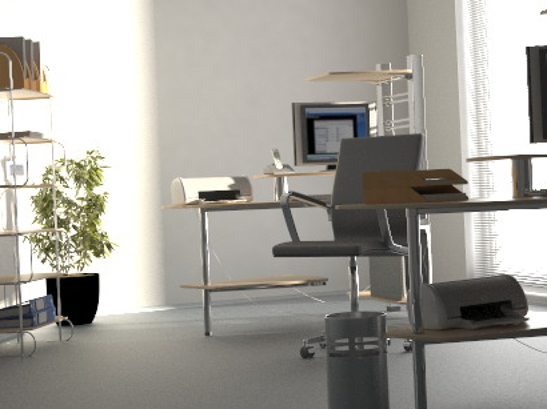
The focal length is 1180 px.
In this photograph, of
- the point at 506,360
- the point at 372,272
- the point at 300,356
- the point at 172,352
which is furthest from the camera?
the point at 372,272

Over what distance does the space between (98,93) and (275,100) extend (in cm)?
126

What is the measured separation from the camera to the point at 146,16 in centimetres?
837

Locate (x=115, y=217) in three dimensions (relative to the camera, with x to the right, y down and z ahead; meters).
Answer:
(-1.07, 0.09, 8.31)

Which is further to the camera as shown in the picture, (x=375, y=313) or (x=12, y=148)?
(x=12, y=148)

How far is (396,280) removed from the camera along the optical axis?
265 inches

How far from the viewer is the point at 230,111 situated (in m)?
8.55

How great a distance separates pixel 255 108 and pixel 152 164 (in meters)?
0.85

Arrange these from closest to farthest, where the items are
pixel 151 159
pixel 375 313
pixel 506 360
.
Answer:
pixel 375 313, pixel 506 360, pixel 151 159

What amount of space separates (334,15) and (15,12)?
2.26 m

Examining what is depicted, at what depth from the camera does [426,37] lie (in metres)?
8.70

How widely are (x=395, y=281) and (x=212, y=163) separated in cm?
222

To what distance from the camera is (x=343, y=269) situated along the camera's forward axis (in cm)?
882

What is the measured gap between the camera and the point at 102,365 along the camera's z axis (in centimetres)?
577

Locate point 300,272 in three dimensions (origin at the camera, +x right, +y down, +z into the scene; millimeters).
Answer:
(204, 497, 8717)

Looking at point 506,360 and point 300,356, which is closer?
point 506,360

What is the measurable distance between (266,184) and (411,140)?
2.93m

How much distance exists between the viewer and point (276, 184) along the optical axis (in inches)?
272

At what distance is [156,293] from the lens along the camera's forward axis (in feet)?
27.5

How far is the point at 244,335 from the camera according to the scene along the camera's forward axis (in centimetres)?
665

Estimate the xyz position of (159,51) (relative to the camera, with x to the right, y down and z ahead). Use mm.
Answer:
(-785, -1071, 8404)

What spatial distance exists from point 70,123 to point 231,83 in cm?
116

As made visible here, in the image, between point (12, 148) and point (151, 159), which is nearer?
point (12, 148)
